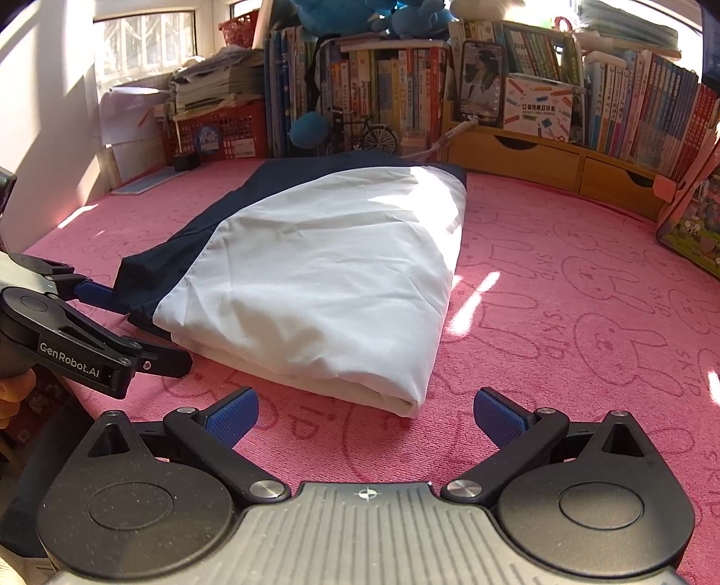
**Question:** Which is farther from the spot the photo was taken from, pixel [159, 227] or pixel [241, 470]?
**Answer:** pixel [159, 227]

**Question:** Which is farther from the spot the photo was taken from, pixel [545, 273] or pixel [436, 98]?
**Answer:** pixel [436, 98]

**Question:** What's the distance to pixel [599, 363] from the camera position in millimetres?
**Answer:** about 196 mm

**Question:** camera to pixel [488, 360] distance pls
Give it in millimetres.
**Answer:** about 205 mm

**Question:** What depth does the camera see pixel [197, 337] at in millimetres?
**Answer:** about 191 mm

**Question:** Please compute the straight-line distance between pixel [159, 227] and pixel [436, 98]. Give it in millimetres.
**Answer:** about 482 mm

